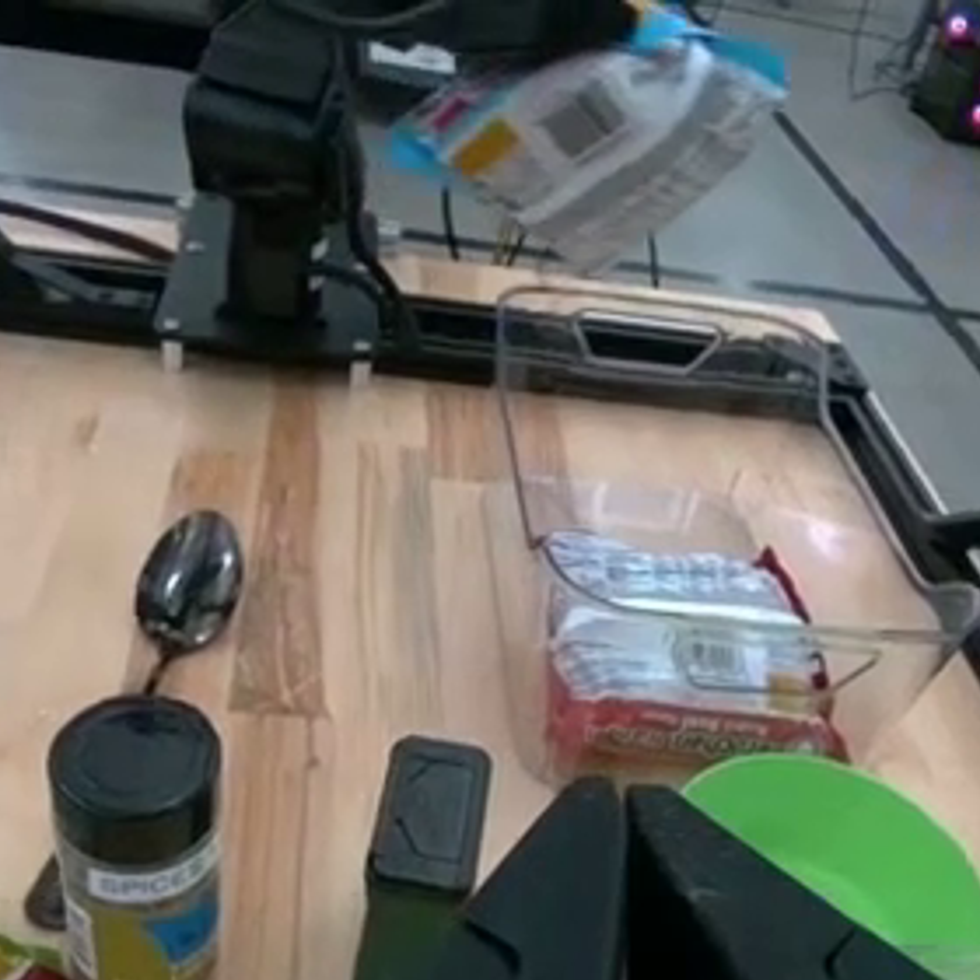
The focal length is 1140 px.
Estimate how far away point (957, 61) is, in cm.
481.2
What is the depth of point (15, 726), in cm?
43.4
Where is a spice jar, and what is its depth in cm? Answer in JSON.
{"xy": [134, 768], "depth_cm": 29.5}
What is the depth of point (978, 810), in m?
0.496
